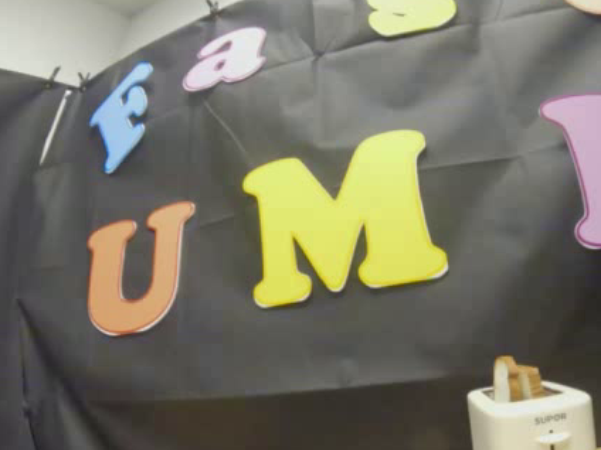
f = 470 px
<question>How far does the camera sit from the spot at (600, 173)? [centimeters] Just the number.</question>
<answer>59.3</answer>
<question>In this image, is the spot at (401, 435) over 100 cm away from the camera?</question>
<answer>No.</answer>
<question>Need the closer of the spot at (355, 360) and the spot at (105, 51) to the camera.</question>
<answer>spot at (355, 360)</answer>
